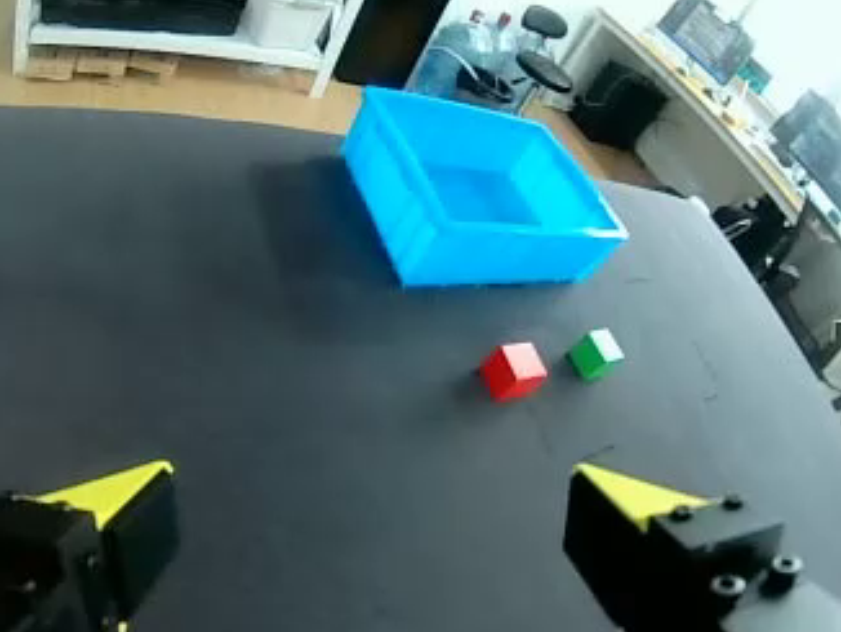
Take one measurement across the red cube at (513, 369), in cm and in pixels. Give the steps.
Physical size ≈ 4.6 cm
Edge pixels: (483, 385), (541, 356)
Size in pixels = √((541 − 483)² + (385 − 356)²) = 65 px
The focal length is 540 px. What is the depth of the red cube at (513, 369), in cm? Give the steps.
Distance from the camera = focal length × physical size / size in pixels = 540 × 4.6 / 65 = 38.2 cm
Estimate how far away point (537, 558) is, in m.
0.293
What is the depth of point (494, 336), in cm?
40.9
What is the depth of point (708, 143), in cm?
258.4
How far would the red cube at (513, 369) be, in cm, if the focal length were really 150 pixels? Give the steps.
Distance from the camera = focal length × physical size / size in pixels = 150 × 4.6 / 65 = 10.6 cm
